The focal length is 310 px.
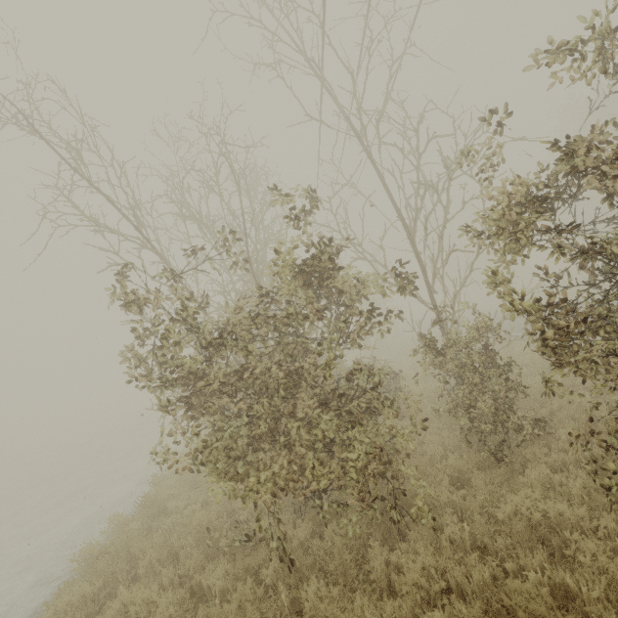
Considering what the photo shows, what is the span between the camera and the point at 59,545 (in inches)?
393

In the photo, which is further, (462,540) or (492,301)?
(492,301)

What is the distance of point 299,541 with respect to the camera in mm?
5441

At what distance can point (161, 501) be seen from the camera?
833cm

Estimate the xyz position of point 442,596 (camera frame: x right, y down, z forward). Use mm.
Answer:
(1726, 3723, 4047)

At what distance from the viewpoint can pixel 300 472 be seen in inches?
180

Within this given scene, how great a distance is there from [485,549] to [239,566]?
3.79 meters

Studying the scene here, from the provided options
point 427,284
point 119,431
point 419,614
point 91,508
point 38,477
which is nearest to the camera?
point 419,614

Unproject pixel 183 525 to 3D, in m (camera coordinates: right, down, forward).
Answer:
(-3.04, 5.25, 7.60)

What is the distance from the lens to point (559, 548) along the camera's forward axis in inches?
163

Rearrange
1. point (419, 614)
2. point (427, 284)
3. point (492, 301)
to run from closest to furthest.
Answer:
point (419, 614) → point (427, 284) → point (492, 301)

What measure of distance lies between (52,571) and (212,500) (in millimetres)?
4472

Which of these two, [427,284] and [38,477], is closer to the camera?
[427,284]

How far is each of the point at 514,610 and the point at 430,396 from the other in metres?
7.63

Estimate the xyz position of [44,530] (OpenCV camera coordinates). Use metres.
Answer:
(-10.13, 8.49, 12.04)

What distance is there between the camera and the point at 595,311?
3.38 metres

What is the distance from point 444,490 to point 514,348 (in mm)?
9815

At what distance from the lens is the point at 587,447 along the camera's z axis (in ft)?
13.6

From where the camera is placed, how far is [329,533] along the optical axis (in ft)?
17.5

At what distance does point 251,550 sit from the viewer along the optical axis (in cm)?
605

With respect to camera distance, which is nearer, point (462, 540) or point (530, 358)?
point (462, 540)
